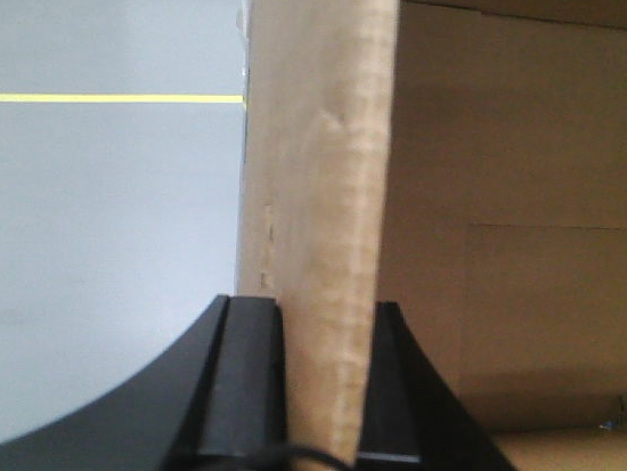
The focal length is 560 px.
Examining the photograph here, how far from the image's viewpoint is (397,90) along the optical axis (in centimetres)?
33.2

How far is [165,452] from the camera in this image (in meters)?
0.06

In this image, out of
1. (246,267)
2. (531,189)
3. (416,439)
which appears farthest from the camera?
(531,189)

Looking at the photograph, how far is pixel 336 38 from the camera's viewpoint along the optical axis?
0.09 m

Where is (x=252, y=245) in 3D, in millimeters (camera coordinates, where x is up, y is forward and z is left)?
(-3, 179, 19)

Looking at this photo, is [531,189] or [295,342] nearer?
[295,342]

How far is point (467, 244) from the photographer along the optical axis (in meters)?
0.35

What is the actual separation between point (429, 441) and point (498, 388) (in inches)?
12.12

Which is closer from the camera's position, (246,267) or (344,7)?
(344,7)

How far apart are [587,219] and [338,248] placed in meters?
0.33

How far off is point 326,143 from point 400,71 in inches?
10.30

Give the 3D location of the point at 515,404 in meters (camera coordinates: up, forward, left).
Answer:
(-0.105, 0.362, -0.126)

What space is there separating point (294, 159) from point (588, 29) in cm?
32.4

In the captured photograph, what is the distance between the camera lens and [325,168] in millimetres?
85

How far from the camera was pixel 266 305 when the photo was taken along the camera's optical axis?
110 mm

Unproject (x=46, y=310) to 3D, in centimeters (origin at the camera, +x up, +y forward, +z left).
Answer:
(-19.6, 145.9, 69.6)

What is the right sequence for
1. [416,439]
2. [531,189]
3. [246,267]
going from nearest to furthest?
1. [416,439]
2. [246,267]
3. [531,189]

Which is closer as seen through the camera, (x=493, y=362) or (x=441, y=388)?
(x=441, y=388)

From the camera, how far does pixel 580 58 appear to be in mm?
355

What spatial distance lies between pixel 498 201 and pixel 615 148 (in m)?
0.09

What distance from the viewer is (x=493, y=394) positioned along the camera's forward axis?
0.36m

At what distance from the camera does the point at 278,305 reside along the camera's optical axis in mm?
111

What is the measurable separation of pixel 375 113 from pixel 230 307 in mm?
51
